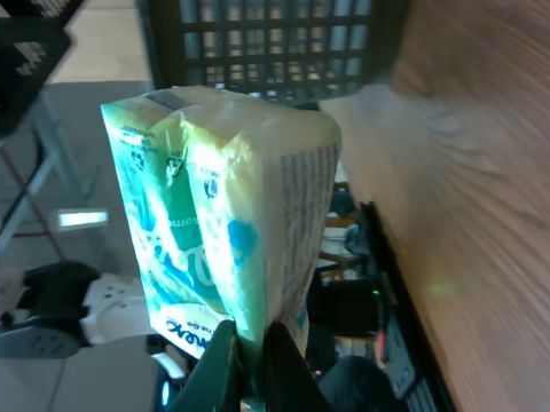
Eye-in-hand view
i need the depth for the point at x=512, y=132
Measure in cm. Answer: Approximately 25.9 cm
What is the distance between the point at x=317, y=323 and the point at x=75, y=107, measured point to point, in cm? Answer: Approximately 314.7 cm
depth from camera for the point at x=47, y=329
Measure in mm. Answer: Approximately 363 mm
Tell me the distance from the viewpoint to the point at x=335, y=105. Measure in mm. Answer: Approximately 727 mm
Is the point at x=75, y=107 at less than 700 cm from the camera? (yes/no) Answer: Yes
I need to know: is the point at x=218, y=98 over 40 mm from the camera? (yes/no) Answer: Yes
